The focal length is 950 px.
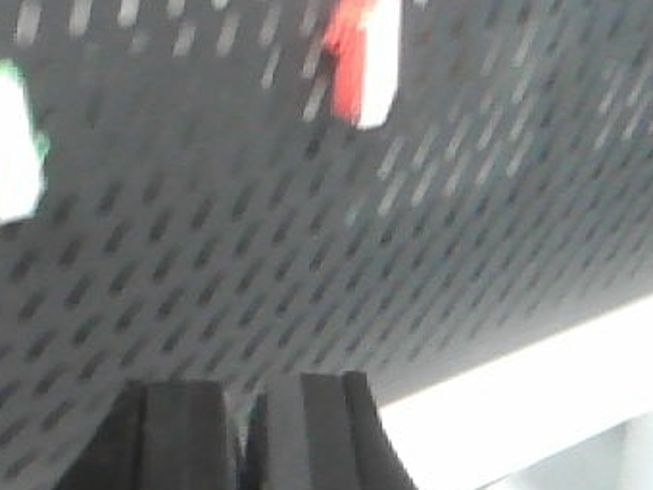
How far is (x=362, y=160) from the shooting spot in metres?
0.35

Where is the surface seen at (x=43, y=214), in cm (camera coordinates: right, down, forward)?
(-8.9, -1.0, 29.1)

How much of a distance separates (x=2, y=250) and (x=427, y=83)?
16.2 cm

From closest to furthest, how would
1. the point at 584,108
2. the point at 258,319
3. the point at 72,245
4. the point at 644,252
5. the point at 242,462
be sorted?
the point at 242,462, the point at 72,245, the point at 258,319, the point at 584,108, the point at 644,252

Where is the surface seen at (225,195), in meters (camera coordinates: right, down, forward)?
(-0.035, -0.017, 0.323)

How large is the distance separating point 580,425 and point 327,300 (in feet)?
0.48

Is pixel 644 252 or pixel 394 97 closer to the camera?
pixel 394 97

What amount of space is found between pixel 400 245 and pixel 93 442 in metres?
0.29

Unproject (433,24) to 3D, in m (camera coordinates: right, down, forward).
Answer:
(0.038, -0.079, 0.339)

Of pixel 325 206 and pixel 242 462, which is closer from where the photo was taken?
pixel 242 462

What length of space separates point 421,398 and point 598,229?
11.0 centimetres

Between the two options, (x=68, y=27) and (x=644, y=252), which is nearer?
(x=68, y=27)

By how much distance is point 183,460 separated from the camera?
9.2 cm

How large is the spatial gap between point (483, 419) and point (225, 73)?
0.670 ft

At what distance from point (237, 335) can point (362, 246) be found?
0.194 ft

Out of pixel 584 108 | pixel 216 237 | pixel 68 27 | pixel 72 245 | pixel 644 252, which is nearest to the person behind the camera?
pixel 68 27

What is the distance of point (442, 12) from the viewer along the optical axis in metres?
0.34

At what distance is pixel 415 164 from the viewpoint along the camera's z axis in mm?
364

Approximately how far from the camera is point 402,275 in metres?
0.39

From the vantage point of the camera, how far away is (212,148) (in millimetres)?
313

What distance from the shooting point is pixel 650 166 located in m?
0.44

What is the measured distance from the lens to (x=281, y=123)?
32.3cm

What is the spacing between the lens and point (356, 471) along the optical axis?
92mm
